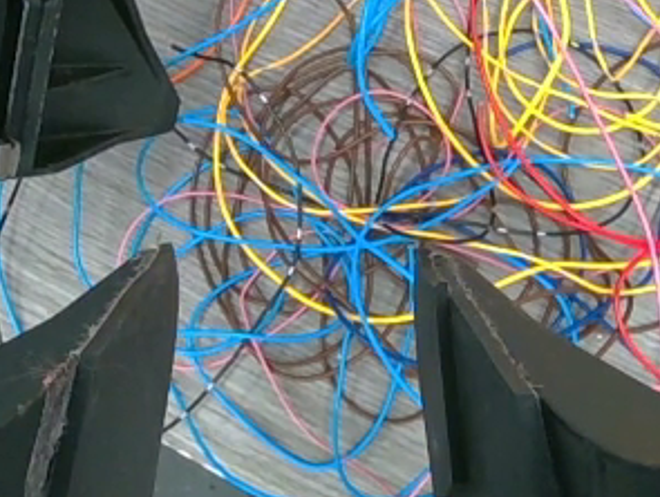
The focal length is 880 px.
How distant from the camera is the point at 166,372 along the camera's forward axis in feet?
0.47

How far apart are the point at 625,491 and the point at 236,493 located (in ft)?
0.96

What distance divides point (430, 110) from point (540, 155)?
0.142 ft

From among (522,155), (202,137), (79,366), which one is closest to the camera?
(79,366)

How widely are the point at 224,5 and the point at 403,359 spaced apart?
0.507 feet

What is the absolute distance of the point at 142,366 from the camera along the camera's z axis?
0.397 ft

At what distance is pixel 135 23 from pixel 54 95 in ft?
0.10

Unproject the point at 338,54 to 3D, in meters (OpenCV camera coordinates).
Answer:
(0.003, -0.075, 0.335)

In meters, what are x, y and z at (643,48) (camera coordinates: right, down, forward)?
(0.118, -0.076, 0.327)

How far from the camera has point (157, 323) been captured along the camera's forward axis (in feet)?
0.43

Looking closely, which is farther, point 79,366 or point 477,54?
point 477,54

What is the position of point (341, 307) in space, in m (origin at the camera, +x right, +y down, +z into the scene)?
(0.004, 0.021, 0.322)

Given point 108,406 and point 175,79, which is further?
point 175,79

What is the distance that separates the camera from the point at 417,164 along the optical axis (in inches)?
12.82

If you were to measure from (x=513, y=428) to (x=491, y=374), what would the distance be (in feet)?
0.03

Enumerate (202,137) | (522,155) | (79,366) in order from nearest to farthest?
(79,366), (522,155), (202,137)

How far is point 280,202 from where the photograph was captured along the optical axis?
327mm

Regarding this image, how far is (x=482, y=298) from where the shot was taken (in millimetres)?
122

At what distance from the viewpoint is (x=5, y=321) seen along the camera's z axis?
1.093 feet

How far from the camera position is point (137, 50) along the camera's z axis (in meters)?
0.26

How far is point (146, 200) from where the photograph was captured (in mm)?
335
